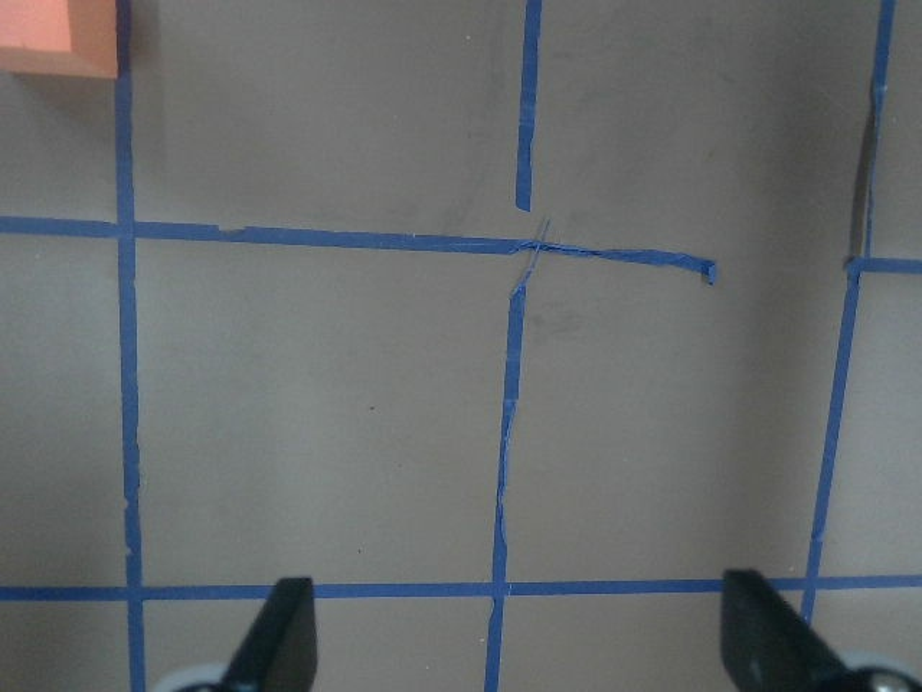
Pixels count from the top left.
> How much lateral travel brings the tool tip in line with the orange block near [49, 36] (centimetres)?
22.5 centimetres left, approximately.
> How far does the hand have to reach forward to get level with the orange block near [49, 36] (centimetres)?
Approximately 19.7 centimetres.
